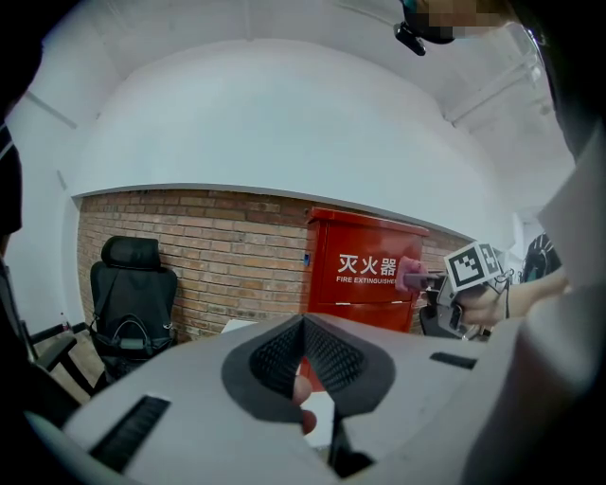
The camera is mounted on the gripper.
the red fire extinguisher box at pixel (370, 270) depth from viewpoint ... 334 millimeters
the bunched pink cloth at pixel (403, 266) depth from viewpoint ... 302 millimeters
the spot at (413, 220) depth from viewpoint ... 765 millimeters
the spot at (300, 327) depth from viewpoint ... 100 millimeters
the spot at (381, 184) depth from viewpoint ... 681 millimeters
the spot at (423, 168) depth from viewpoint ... 736 millimeters
